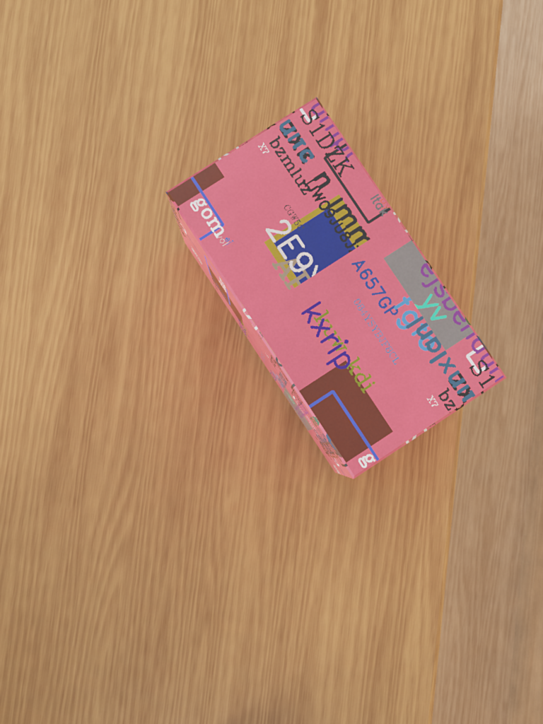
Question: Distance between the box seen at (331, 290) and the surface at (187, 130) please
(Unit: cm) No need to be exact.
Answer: They're about 13 cm apart.

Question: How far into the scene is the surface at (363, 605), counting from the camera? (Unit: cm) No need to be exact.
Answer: It's 37 cm away.

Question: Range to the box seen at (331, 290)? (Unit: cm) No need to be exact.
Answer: It's about 30 cm away.

